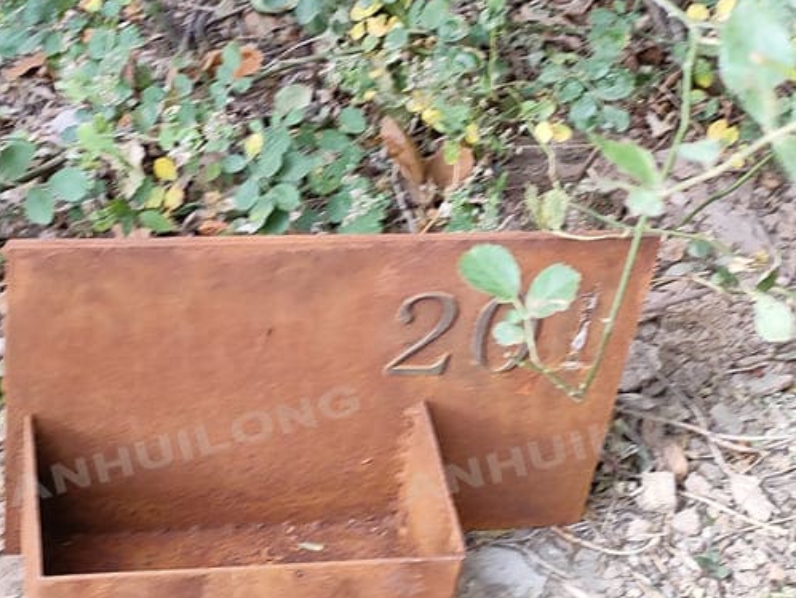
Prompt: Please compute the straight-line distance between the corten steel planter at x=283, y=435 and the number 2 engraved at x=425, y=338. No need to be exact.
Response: 12 cm

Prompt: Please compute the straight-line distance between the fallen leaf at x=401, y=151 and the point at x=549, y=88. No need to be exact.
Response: 13 cm

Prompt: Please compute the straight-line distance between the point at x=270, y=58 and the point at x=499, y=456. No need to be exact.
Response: 44 cm

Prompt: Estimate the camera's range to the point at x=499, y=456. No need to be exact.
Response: 136 cm

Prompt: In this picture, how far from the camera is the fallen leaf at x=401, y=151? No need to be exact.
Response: 154 cm

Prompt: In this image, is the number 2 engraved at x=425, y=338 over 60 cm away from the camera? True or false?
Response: true

